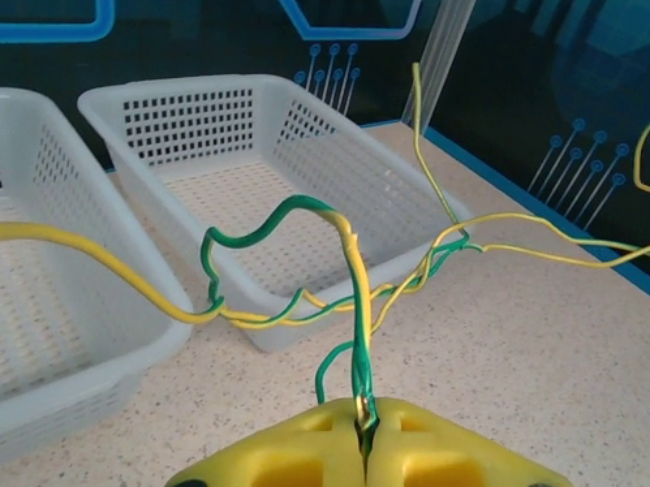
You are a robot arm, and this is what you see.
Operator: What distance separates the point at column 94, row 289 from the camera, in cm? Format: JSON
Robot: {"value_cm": 41.5}
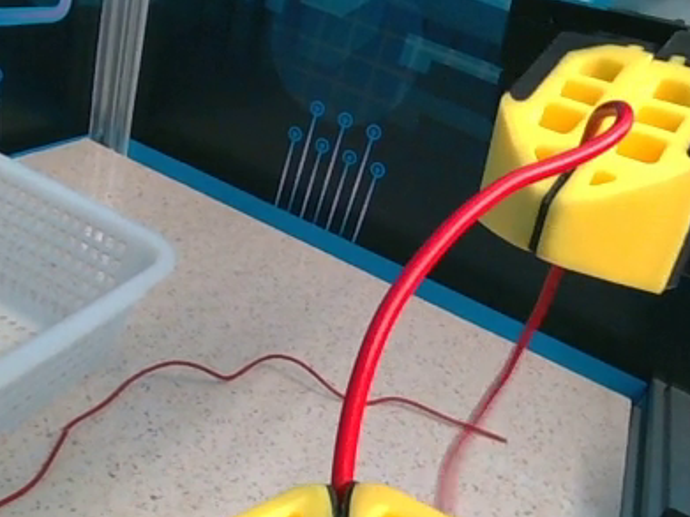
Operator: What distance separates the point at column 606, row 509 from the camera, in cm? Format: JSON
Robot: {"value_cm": 53.3}
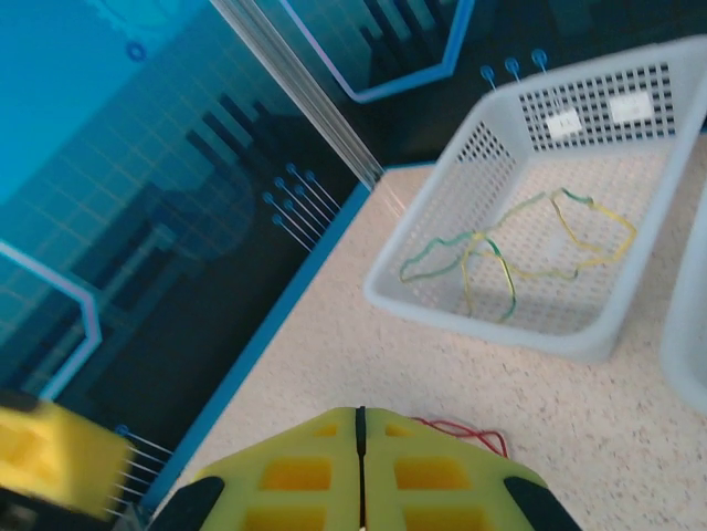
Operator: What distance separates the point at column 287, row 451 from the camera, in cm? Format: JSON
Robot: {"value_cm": 7.1}
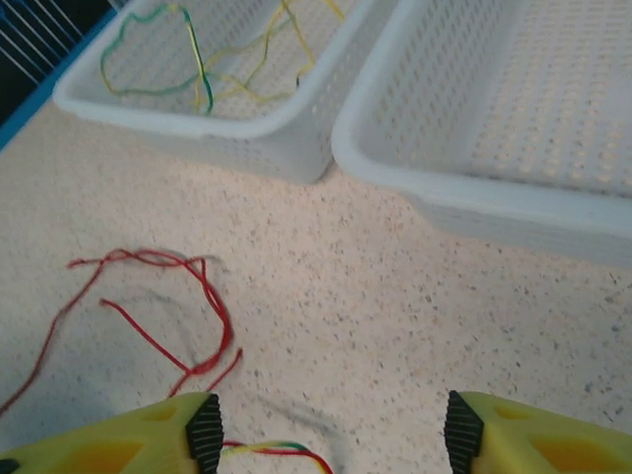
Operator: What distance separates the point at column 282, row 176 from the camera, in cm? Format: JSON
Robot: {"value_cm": 35.1}
